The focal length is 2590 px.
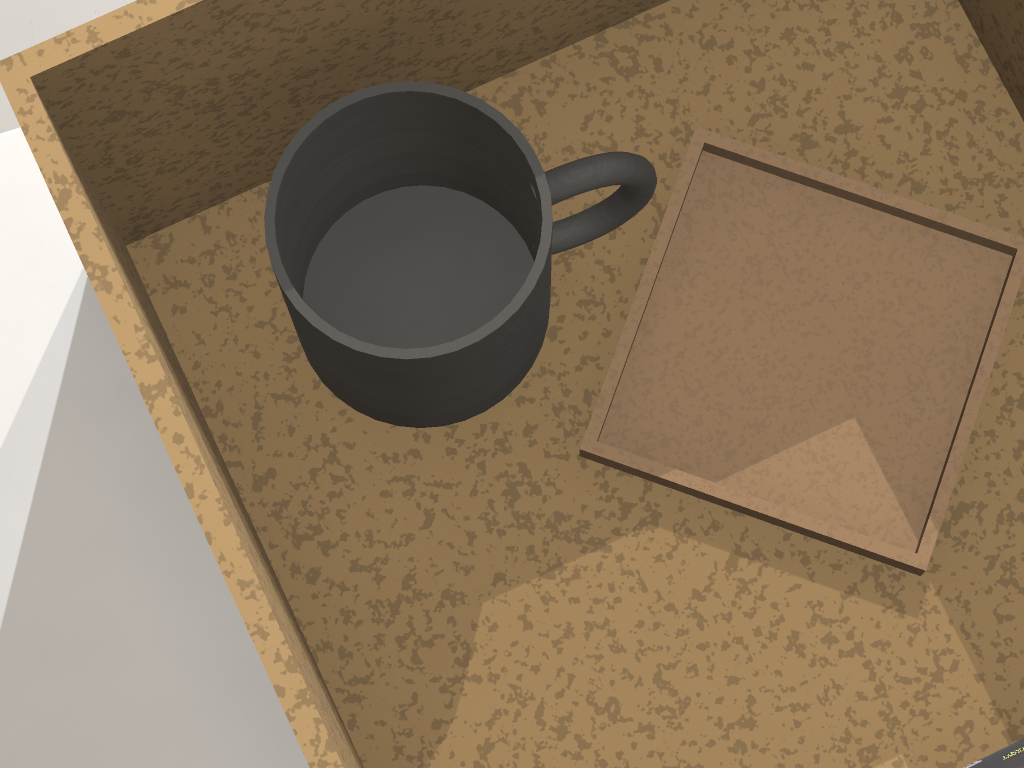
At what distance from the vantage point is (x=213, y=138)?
79.0 centimetres

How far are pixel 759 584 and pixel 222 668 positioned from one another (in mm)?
172

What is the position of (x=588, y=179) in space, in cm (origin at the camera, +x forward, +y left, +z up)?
(76.2, -2.3, 6.0)

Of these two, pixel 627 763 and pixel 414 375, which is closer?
pixel 414 375

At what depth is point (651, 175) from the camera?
2.563ft

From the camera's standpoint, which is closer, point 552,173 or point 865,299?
point 552,173

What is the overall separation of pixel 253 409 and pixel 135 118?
12.6cm

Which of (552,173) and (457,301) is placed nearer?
(552,173)

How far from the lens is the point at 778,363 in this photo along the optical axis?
83.4 cm

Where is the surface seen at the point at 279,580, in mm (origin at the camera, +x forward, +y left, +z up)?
(823, 74, -62)

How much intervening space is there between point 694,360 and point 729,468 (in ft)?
0.12

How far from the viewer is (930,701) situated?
81.4cm

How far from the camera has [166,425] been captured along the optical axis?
664mm

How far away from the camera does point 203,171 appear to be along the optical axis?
0.81 meters

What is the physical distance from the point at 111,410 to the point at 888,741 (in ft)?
0.89

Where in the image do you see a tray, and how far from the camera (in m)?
(807,351), 0.835 m

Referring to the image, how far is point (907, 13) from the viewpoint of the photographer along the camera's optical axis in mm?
863

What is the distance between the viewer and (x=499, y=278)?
2.756 feet
